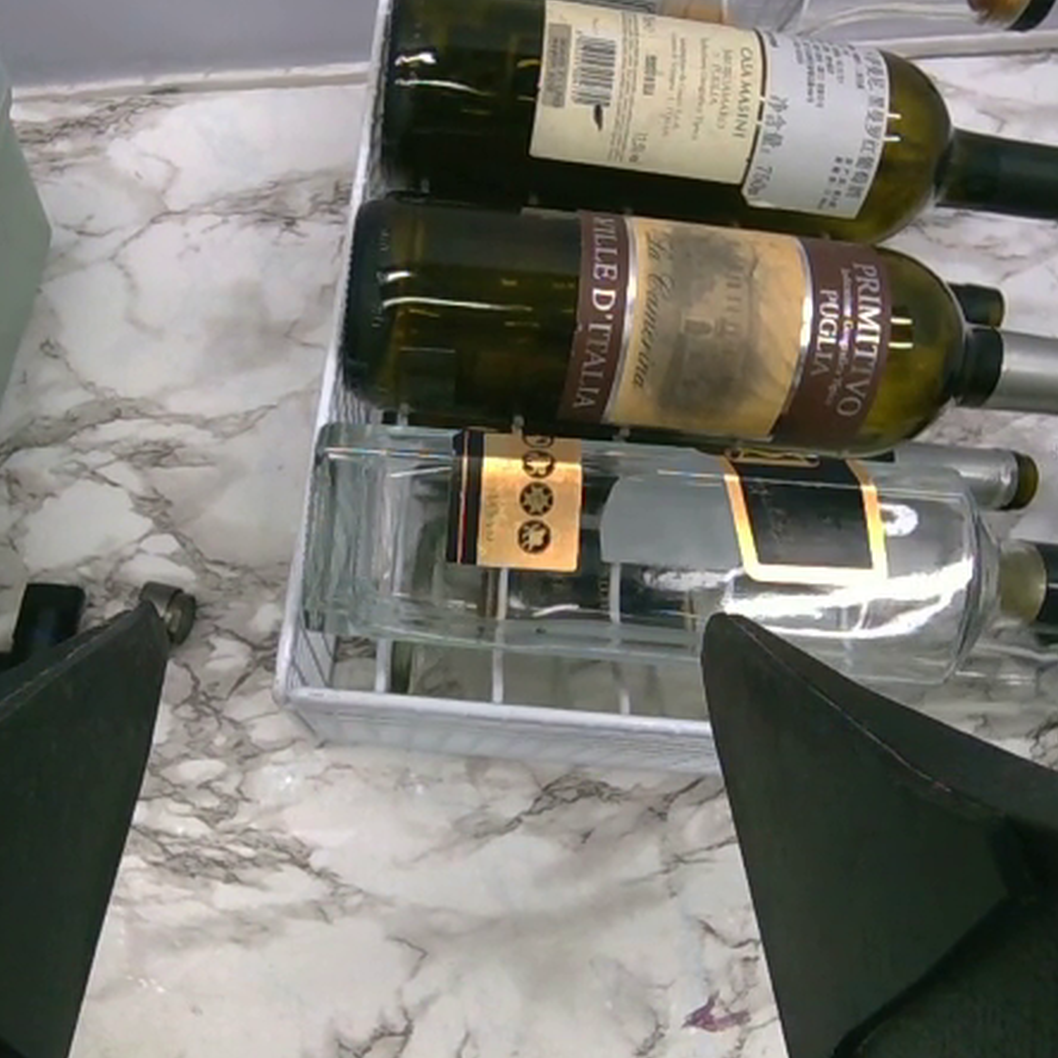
Query: The white label located at (x=813, y=160) less wide than 0.9 in?
Result: no
Query: Give me the direct distance from the brown label located at (x=851, y=284) to the wine bottle located at (x=570, y=106). (Unit: inches) A rough figure will do. Just the number.
Result: 4
Query: How far does the wine bottle located at (x=570, y=106) lie from the point of view of this shot, in inches? A rough figure will do. Just the number.
Result: 13
Query: Please report the distance between the lens and the brown label located at (x=851, y=284). (Unit: inches) A rough figure will do. Just the number.
Result: 12
Query: The white label located at (x=813, y=160) is how far from the camera, in inches? A rough figure will do. Just the number.
Result: 13
